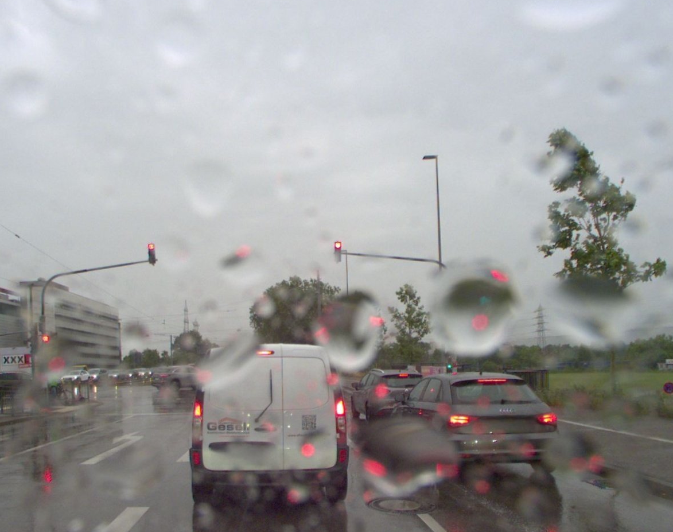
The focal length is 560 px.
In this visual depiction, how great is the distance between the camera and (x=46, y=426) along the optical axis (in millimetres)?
21128

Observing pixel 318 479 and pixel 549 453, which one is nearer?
pixel 318 479

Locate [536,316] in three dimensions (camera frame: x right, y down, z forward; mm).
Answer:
(7798, 2082, 22966)

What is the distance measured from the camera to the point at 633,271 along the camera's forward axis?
17340mm

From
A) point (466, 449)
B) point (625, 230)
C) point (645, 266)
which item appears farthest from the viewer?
point (625, 230)

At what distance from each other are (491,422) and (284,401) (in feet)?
10.3

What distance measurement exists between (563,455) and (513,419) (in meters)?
0.77

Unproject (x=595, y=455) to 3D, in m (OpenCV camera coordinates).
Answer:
(3.86, 2.83, 8.45)

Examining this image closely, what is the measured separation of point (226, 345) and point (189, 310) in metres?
0.55

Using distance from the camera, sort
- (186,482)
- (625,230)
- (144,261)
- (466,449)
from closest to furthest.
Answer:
(186,482) < (466,449) < (625,230) < (144,261)

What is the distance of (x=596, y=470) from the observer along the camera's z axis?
7.75m

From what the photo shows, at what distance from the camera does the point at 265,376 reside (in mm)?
5739

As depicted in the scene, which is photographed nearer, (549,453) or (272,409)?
(272,409)

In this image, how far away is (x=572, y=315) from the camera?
18.4 meters

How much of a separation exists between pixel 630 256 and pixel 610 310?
177cm

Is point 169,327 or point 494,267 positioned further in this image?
point 494,267

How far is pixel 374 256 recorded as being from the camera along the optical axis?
2406 centimetres

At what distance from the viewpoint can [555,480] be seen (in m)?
7.21

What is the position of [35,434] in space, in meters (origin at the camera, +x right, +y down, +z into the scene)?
(-10.64, 5.74, 17.97)

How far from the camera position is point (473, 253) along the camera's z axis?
2371 centimetres

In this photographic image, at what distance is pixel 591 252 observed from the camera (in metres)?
17.5

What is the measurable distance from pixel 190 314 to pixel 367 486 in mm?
2580

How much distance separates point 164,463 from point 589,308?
54.0ft
